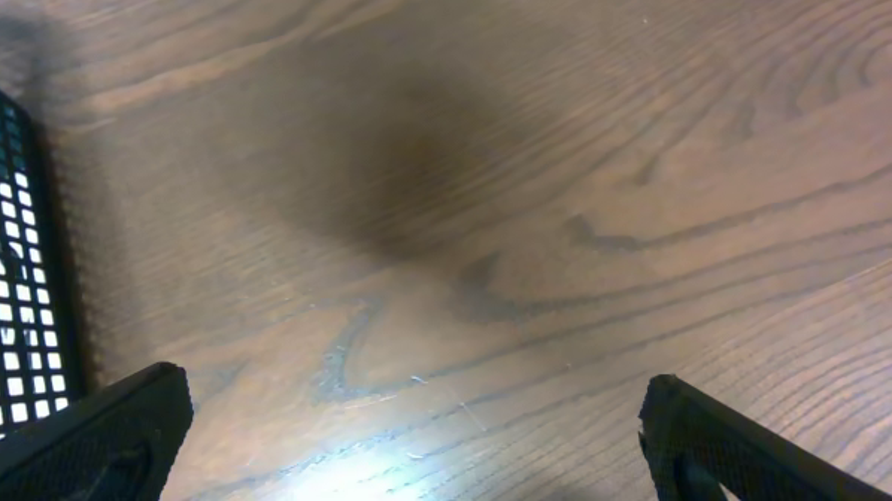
Tell me whether the jaws would still fall short of the black basket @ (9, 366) once pushed 4.7 centimeters along their axis.
Yes

Operator question: is the black basket to the gripper's left in this view?
Yes

